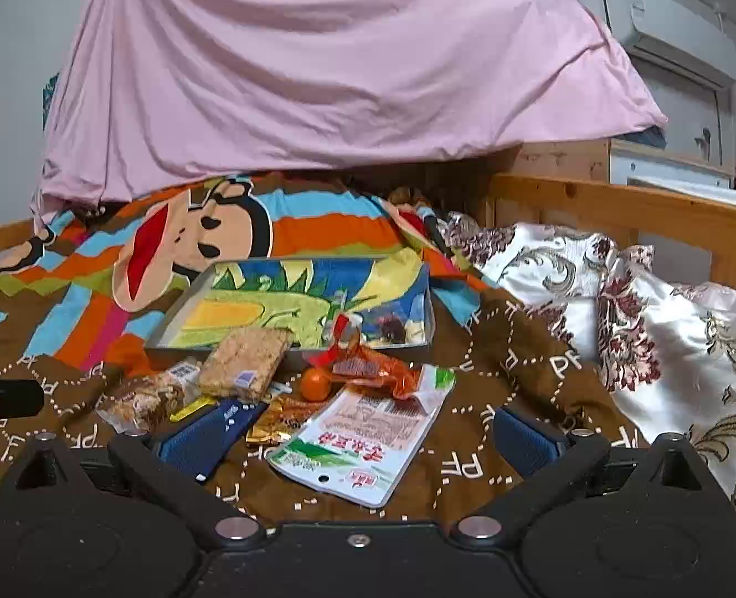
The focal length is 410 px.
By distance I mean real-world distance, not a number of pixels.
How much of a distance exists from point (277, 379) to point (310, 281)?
24.5cm

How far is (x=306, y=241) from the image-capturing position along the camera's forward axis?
71.3cm

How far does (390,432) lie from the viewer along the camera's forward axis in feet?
1.061

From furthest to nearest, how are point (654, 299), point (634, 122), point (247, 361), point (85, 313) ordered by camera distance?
point (634, 122), point (85, 313), point (247, 361), point (654, 299)

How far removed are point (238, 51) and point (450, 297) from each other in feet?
2.515

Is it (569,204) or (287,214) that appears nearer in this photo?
(569,204)

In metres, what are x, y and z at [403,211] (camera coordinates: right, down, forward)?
(0.070, -0.173, 0.802)

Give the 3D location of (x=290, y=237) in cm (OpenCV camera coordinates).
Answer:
(-13.7, -10.8, 71.9)

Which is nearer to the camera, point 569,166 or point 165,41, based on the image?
point 569,166

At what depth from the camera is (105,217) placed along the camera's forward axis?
34.56 inches

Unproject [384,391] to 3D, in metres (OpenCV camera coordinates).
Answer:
(0.015, 0.088, 0.389)

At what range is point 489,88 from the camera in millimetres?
759

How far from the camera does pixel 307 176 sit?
859 mm

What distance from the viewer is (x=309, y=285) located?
63.4 centimetres

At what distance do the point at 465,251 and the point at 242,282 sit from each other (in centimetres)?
38.3

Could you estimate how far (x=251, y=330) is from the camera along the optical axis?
436 millimetres

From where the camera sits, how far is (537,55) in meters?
0.721

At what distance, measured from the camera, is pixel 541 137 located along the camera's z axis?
0.742 metres

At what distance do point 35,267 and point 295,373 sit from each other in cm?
62.8

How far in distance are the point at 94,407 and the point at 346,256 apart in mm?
434

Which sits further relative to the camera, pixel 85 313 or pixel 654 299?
pixel 85 313

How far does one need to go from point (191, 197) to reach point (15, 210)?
904 millimetres

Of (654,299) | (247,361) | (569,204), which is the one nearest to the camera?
(654,299)
